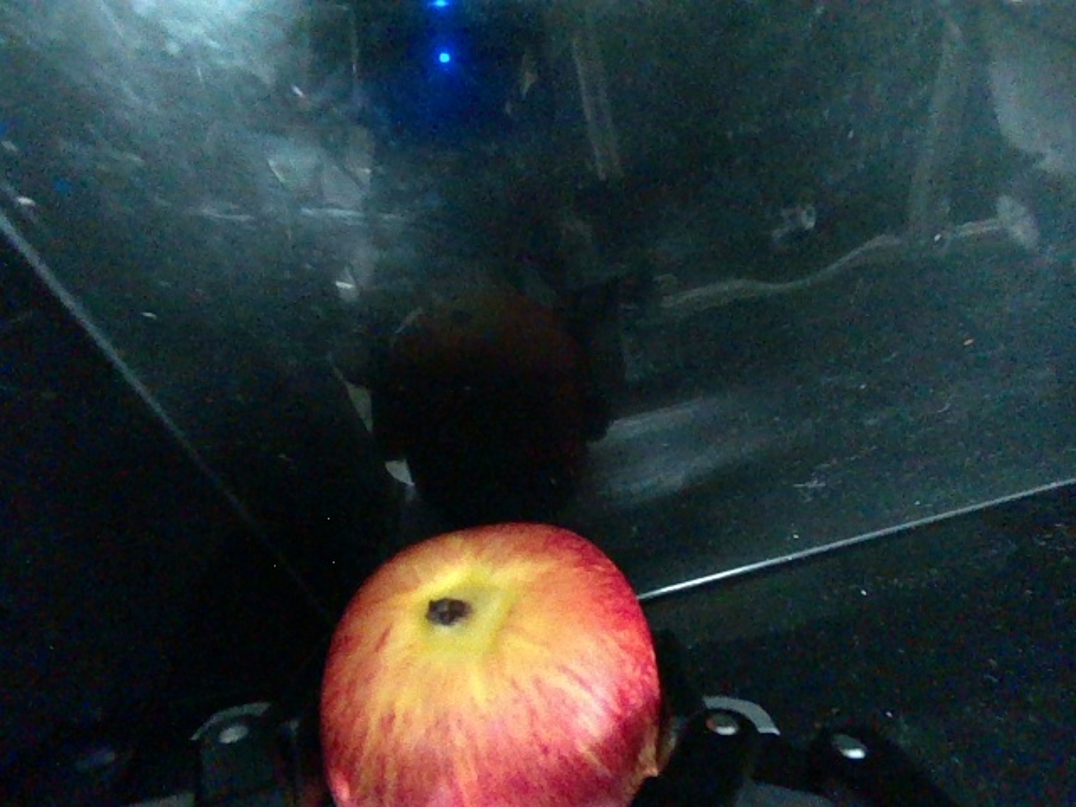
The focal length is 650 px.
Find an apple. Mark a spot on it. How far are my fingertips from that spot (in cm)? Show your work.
Where the fingertips would meet: at (502, 657), depth ≈ 16.4 cm
Apple: at (491, 681), depth ≈ 11.0 cm
Forward = object depth - fingertip depth = 11.0 - 16.4 = -5.4 cm
Right of the fingertips ≈ 0.2 cm
Down from the fingertips ≈ -1.6 cm
Distance = √(forward² + right² + down²) = √((-5.4)² + 0.2² + (-1.6)²) = 5.6 cm
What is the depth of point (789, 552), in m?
0.20
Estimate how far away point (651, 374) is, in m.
0.16
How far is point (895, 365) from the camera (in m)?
0.17
